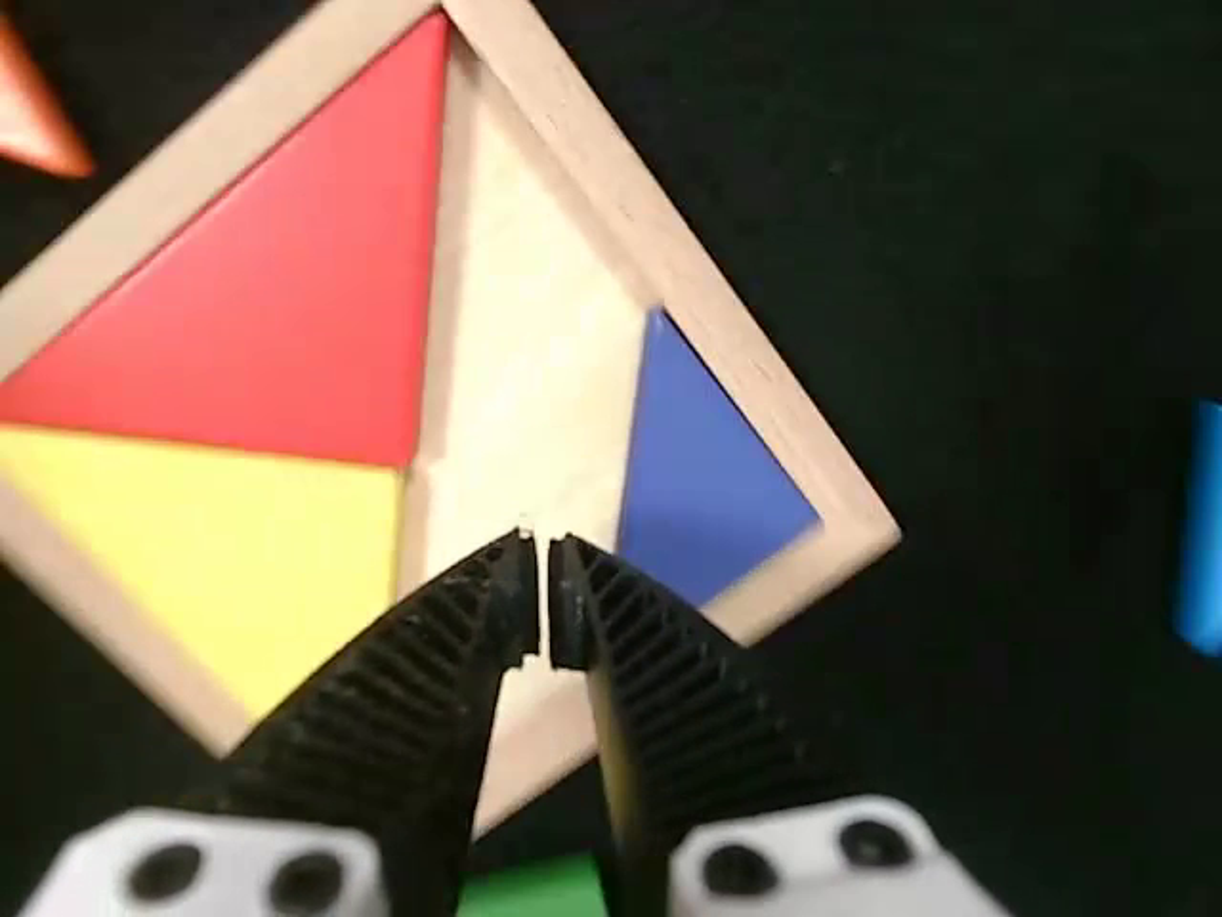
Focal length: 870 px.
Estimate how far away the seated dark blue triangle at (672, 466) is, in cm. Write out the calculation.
Actual size ≈ 2.6 cm
Edges: (623, 504), (742, 414)
Apparent size = √((742 - 623)² + (504 - 414)²) = 149 px
Distance = focal length × actual size / apparent size = 870 × 2.6 / 149 = 15.2 cm
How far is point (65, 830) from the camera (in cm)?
16.3
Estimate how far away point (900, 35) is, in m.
0.142
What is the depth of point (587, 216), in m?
0.142
